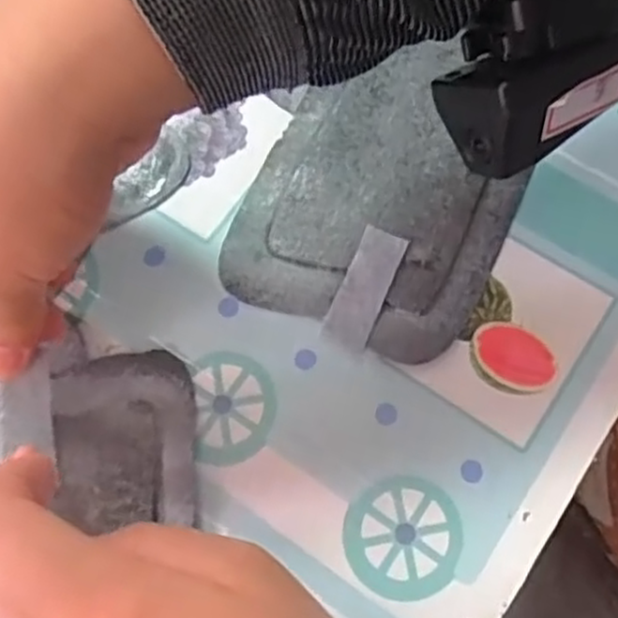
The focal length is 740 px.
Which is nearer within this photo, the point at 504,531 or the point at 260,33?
the point at 260,33

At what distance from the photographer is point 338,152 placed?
0.964 feet

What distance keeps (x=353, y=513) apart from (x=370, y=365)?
0.053 metres

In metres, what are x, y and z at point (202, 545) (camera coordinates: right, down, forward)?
(-0.030, 0.066, 0.212)

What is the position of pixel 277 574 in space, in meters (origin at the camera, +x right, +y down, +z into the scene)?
(-0.008, 0.073, 0.208)

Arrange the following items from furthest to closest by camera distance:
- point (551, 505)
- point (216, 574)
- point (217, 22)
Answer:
point (551, 505), point (216, 574), point (217, 22)

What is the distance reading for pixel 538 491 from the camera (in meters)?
0.256

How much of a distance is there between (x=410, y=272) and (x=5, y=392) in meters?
0.149

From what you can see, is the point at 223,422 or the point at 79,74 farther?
the point at 223,422

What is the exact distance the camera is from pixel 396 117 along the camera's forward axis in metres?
0.292

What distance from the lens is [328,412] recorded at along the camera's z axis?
0.271m

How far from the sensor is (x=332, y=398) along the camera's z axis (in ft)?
0.893

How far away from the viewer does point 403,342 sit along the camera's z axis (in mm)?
271

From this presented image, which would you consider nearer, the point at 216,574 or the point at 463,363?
the point at 216,574

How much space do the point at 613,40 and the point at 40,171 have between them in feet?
0.509

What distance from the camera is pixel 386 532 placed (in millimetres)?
257

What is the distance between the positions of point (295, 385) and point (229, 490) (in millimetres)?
44

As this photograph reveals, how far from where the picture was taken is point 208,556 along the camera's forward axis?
0.207m

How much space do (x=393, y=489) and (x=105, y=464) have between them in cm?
10.1

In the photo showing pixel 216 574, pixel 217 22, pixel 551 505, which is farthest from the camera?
pixel 551 505

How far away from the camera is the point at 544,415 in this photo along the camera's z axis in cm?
26.3

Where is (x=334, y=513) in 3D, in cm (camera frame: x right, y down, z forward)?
(0.9, 7.1, 26.0)

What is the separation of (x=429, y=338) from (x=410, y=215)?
4.9cm
